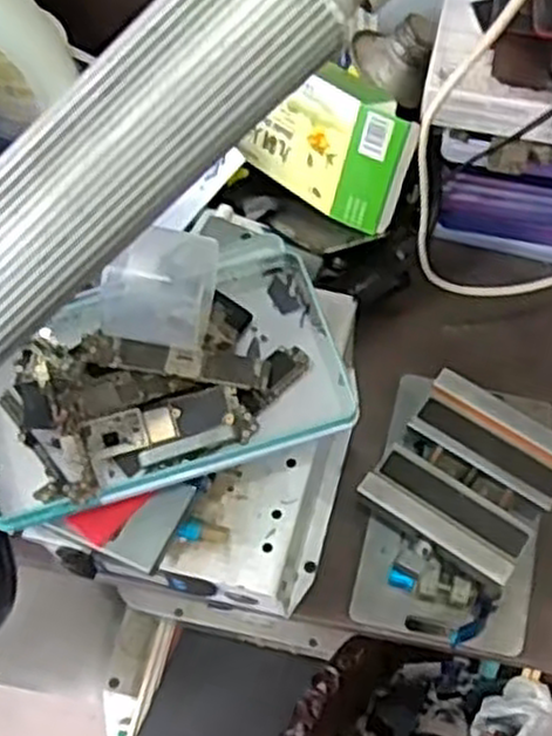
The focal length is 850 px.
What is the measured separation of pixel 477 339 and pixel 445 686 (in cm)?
26.9

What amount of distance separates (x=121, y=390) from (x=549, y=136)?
1.063ft

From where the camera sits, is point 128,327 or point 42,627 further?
point 42,627

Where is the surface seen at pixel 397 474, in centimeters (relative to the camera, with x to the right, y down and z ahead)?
(7.4, 6.4, 50.4)

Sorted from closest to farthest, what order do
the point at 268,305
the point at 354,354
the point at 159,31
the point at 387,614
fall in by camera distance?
the point at 159,31 → the point at 268,305 → the point at 387,614 → the point at 354,354

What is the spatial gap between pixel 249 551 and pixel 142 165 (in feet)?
0.91

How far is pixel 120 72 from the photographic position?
0.23m

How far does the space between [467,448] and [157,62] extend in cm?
34.6

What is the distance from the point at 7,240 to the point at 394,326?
16.28 inches

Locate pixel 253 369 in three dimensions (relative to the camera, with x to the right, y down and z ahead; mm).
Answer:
(-10, 1, 413)

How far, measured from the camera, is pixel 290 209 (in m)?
0.62

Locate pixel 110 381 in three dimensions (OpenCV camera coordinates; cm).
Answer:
(-7.7, 0.7, 40.6)

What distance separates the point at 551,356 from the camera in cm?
60.8

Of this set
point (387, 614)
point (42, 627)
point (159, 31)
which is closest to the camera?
point (159, 31)

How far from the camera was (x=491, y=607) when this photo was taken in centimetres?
49.8

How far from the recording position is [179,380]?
0.41m

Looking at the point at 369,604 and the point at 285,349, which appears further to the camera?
the point at 369,604

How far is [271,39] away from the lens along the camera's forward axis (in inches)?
8.71

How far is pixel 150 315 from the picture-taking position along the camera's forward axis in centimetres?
44.0

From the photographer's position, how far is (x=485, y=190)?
0.61 m

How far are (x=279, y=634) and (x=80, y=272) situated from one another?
534 mm

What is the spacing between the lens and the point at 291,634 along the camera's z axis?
2.326 ft

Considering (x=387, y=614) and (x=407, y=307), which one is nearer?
(x=387, y=614)
